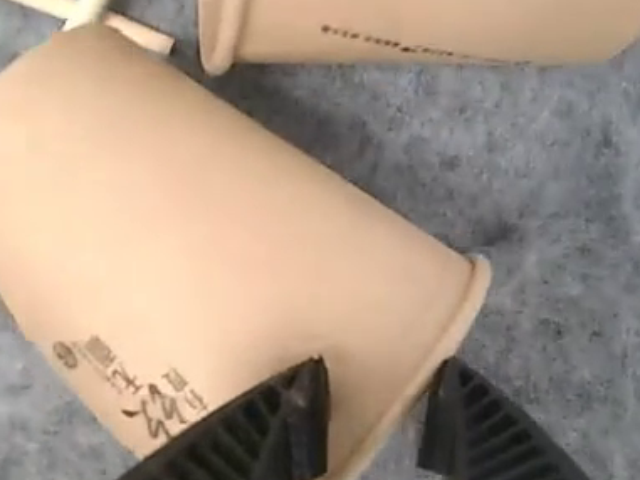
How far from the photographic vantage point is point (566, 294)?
0.624 ft

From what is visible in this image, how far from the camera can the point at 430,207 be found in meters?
0.19

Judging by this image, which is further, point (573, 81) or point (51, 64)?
point (573, 81)

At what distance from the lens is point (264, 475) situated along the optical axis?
103 mm

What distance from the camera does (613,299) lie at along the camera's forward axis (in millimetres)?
192

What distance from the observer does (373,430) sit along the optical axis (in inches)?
4.89

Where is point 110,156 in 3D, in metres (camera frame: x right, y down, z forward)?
(-0.036, -0.014, 0.133)

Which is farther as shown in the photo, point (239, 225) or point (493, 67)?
point (493, 67)

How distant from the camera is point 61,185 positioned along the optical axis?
0.13 m

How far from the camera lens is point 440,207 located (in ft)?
0.61

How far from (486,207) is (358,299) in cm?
7.0

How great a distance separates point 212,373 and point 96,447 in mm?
65

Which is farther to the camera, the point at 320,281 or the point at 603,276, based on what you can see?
the point at 603,276

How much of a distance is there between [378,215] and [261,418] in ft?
0.16

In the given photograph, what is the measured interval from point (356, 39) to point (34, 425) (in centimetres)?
11.2

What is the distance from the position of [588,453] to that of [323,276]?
0.338 ft

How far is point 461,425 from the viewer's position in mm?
111

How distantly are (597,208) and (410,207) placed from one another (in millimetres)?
49

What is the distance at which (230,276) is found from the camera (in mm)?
129

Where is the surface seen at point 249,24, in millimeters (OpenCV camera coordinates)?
(-12, -38, 135)

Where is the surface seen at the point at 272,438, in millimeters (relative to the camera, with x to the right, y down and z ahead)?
(-7, 28, 107)
